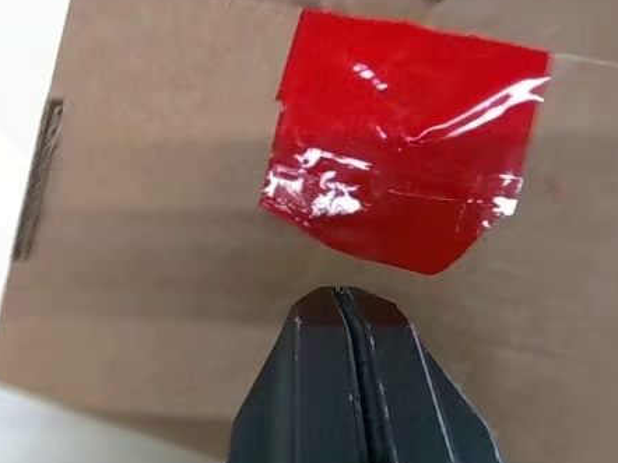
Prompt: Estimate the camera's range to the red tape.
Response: 93 millimetres

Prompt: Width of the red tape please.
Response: 43 millimetres

